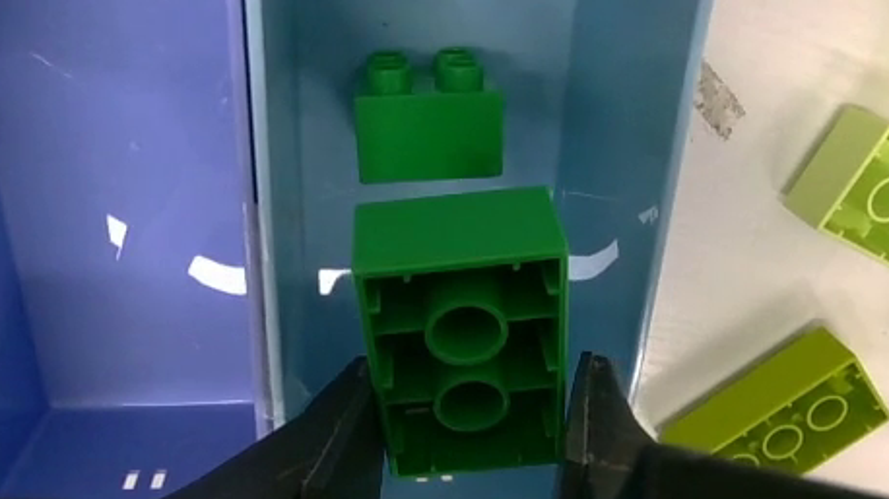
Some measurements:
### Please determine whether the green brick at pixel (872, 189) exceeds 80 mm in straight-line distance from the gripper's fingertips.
yes

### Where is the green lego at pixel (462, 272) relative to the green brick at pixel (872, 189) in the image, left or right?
left

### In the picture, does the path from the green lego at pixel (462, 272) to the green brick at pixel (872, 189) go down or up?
up

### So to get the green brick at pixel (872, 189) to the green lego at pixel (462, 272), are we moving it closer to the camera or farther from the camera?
closer

